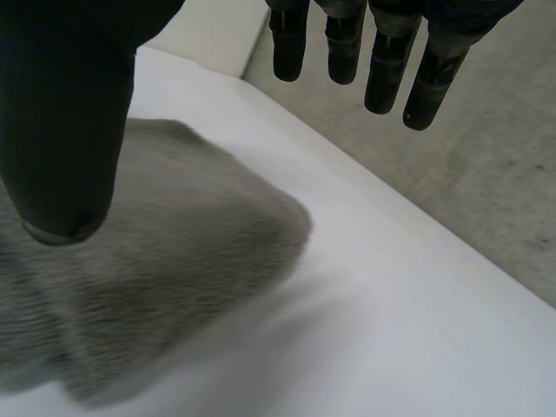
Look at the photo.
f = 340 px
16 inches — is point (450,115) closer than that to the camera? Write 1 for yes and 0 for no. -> 0
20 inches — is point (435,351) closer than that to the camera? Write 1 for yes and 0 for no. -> 1
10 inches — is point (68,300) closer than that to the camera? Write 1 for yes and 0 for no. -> 1
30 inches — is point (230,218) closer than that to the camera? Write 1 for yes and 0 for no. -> 1
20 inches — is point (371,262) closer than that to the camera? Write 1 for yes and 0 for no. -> 1
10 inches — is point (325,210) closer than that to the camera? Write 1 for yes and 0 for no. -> 0
